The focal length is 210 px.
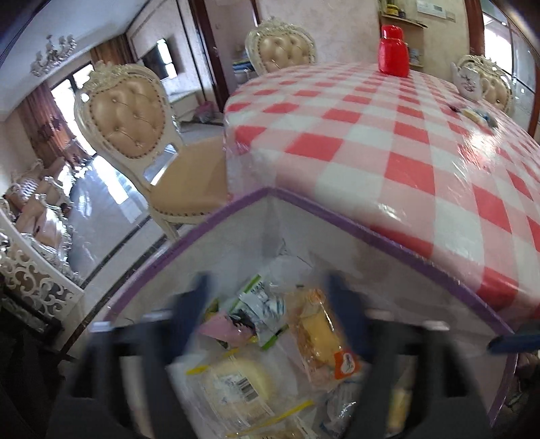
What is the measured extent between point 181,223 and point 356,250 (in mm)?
737

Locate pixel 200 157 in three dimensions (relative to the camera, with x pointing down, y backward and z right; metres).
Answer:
(-0.292, -0.867, -0.309)

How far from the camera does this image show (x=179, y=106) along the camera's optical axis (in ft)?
8.016

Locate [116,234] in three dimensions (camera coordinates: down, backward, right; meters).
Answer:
(0.105, -1.432, -1.312)

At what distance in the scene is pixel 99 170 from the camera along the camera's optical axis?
8.758 feet

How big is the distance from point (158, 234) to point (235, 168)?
4.114 feet

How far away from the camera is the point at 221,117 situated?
2.602m

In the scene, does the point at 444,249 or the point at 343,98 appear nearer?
the point at 444,249

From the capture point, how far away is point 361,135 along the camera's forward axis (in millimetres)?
234

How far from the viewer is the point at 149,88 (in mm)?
734

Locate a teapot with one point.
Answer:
[469,79]

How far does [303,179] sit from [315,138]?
0.271ft

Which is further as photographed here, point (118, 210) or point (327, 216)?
point (118, 210)

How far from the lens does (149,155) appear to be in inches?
31.76

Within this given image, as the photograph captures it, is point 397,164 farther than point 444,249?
Yes

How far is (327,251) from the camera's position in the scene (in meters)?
0.209

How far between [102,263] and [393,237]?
1.825 meters

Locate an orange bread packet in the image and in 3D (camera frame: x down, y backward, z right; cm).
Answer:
(321, 337), at (10.4, -16.3, 4.7)

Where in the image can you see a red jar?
(393, 56)

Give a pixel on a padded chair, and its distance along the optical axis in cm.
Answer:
(134, 122), 68.8 cm

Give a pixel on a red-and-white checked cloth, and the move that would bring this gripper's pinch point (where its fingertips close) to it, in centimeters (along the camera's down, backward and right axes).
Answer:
[387,152], offset (-11.6, -7.2, 13.8)

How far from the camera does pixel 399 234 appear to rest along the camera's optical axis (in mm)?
139
